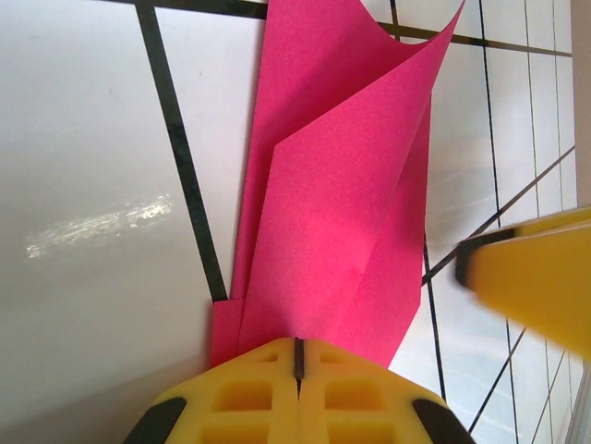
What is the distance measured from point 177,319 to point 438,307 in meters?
0.13

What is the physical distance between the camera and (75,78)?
0.06 m

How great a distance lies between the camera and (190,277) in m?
0.08

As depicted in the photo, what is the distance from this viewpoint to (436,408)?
0.06 meters

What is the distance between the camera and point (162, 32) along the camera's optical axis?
73 mm

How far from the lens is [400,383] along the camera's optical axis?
6.9cm

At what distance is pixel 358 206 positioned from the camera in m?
0.11

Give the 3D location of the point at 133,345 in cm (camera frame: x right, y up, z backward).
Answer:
(-3.1, -2.3, -7.0)

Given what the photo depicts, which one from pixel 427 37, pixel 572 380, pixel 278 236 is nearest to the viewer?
pixel 278 236

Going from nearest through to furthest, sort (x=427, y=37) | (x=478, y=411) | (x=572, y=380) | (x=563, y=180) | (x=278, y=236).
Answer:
(x=278, y=236), (x=427, y=37), (x=478, y=411), (x=563, y=180), (x=572, y=380)

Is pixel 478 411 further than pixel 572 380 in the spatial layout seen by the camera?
No

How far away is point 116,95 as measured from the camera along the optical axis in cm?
6.7

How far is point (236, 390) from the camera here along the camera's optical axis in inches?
2.83

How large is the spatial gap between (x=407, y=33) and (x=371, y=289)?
0.10 metres

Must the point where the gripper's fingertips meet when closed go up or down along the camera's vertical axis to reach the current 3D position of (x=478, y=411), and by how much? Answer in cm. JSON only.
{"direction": "down", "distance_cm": 7.1}

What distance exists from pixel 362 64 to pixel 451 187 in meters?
0.09

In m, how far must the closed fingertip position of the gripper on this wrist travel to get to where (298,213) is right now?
0.04

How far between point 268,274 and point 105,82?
0.05 meters

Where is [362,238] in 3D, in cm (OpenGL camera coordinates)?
(2.1, -0.4, -11.4)

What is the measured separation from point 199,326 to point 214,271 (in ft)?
0.04

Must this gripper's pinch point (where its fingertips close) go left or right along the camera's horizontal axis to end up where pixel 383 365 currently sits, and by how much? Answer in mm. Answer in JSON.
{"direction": "right", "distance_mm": 31}

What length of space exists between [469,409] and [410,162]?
5.63 inches

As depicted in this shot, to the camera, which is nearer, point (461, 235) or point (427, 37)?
point (427, 37)

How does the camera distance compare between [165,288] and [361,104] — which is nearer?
[165,288]

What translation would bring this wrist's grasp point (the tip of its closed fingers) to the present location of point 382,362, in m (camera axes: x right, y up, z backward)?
(0.030, -0.015, -0.036)

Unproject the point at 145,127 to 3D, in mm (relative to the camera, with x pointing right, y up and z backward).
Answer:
(-29, 19, -71)

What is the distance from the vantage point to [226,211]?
0.09 m
